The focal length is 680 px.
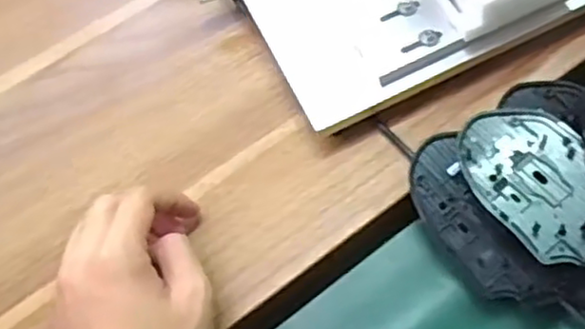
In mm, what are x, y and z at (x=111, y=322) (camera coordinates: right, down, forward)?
(-85, 76, 349)

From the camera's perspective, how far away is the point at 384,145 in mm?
435

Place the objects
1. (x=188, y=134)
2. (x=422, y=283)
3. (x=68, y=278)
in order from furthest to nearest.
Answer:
(x=188, y=134)
(x=422, y=283)
(x=68, y=278)

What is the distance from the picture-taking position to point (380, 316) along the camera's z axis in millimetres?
409

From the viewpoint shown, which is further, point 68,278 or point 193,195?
point 193,195

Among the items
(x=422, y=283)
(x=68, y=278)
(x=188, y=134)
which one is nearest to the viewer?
(x=68, y=278)

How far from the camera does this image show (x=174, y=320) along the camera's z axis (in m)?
0.361

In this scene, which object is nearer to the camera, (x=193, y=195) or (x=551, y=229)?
(x=551, y=229)

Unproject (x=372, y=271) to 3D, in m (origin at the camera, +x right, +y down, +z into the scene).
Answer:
(0.051, 0.066, 0.424)

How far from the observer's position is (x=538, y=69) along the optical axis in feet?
1.402

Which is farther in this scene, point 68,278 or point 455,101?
point 455,101

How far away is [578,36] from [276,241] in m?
0.238

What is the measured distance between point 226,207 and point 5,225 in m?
0.143

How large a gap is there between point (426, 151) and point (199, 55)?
0.614 feet

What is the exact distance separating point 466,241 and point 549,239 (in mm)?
49

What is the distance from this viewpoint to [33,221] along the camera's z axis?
465 millimetres

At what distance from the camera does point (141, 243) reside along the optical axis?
36.8 cm

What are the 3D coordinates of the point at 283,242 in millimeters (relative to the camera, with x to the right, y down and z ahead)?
(-3, 47, 421)

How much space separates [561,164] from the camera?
39.2 centimetres

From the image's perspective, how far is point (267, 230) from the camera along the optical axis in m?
0.427

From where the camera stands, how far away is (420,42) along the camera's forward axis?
425mm

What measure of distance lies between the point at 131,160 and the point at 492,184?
0.234m

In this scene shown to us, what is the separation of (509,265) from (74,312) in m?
0.234
